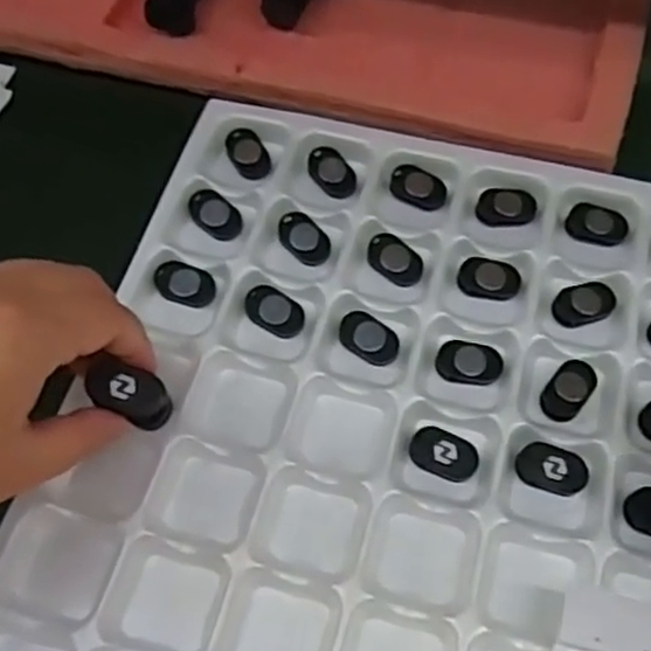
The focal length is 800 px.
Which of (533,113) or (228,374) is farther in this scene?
(533,113)

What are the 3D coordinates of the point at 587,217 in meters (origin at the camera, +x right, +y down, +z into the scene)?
(0.126, -0.052, 0.379)

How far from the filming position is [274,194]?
388 mm

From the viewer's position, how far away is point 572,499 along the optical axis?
1.074 feet

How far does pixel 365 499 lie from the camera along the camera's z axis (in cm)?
32.4

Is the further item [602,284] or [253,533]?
[602,284]

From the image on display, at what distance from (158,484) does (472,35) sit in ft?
1.005

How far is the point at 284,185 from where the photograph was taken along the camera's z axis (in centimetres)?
39.2

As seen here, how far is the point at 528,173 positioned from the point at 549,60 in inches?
3.74

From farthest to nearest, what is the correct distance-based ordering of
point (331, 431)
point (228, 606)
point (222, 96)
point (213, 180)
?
1. point (222, 96)
2. point (213, 180)
3. point (331, 431)
4. point (228, 606)

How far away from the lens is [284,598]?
313 mm

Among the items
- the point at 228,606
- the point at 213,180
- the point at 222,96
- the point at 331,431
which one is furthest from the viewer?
the point at 222,96

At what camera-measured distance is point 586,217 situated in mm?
378

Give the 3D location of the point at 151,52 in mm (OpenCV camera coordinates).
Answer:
(-97, -153, 451)

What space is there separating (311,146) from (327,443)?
0.153 metres

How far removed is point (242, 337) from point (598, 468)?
165 mm

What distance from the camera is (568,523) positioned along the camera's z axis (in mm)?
322

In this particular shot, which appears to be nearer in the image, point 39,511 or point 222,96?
point 39,511

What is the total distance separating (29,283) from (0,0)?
275mm

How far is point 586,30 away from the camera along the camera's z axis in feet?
1.461

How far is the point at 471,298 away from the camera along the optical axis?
36.9 cm

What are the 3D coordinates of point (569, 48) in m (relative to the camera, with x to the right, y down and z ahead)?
(0.137, -0.155, 0.442)

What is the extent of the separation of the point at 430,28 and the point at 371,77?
0.054 metres
